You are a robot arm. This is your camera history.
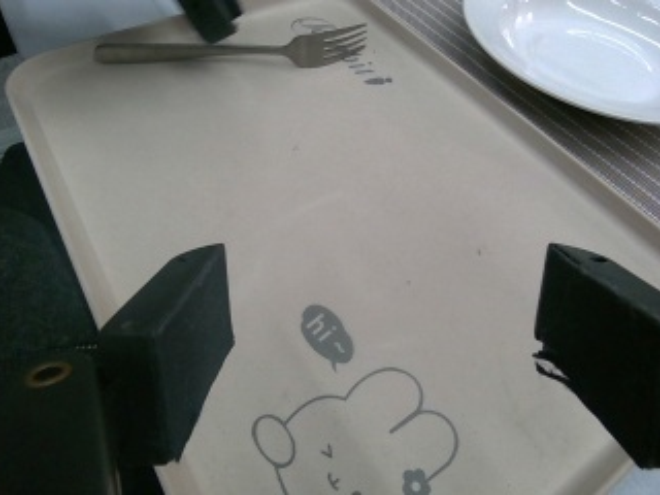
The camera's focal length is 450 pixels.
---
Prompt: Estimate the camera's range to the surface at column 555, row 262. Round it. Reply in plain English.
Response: The depth of the surface at column 555, row 262 is 4 inches.

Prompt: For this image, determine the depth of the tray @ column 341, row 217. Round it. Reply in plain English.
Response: The tray @ column 341, row 217 has a depth from the camera of 10 inches.

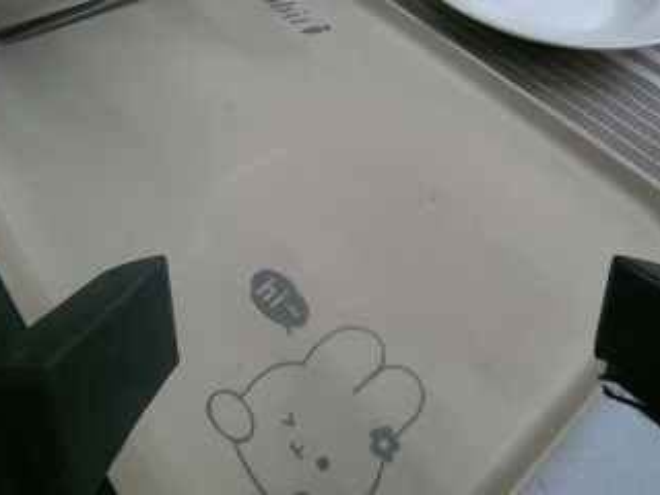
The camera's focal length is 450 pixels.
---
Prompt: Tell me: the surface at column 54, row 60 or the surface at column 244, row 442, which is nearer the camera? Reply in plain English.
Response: From the camera's viewpoint, the closer of the surface at column 54, row 60 and the surface at column 244, row 442 is the surface at column 244, row 442.

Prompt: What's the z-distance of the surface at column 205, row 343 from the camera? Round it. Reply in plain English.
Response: Measured from the camera, the surface at column 205, row 343 is 7 inches away.

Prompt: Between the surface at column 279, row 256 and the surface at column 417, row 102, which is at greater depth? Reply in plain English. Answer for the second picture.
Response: Between the surface at column 279, row 256 and the surface at column 417, row 102, the more distant from the lens is the surface at column 417, row 102.

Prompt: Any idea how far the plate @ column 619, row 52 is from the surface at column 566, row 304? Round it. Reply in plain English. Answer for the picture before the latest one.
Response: As the crow flies, the plate @ column 619, row 52 to the surface at column 566, row 304 is 13 inches.

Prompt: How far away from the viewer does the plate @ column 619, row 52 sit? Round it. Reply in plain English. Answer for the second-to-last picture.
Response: The picture puts the plate @ column 619, row 52 at a depth of 13 inches.

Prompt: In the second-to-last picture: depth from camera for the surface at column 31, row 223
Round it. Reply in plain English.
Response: The camera sees the surface at column 31, row 223 at a depth of 11 inches.

